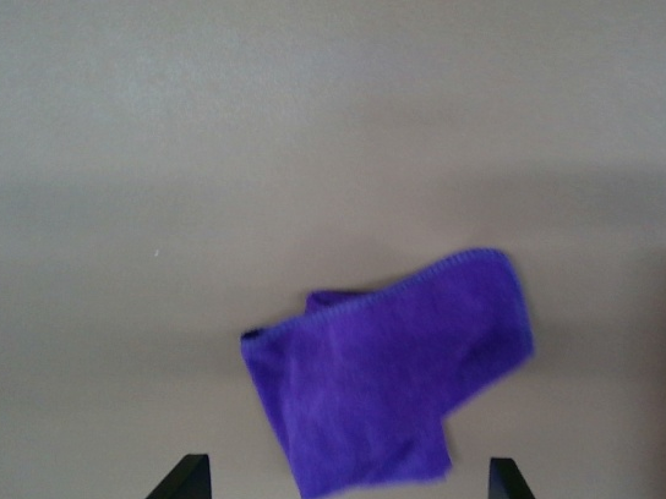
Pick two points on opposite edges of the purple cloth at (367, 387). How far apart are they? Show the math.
Physical size ≈ 16.8 cm
Edge pixels: (267, 414), (532, 343)
Size in pixels = sqrt((532 - 267)^2 + (414 - 343)^2) = 274 px
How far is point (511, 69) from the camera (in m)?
0.24
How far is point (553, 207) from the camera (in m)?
0.26
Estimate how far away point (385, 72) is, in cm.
23.9
